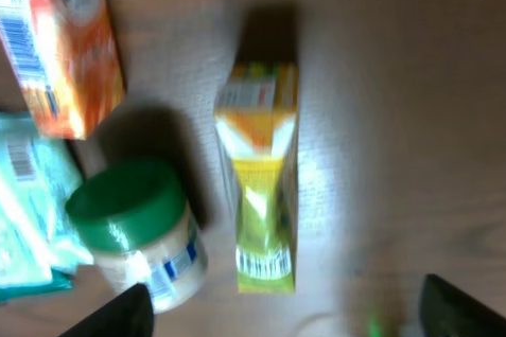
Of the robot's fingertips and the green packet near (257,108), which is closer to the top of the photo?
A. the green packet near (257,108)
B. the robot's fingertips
A.
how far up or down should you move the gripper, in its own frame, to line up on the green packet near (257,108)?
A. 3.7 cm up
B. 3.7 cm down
A.
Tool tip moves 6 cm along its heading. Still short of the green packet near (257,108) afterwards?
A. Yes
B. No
A.
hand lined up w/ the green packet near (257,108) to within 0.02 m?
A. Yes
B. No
B.
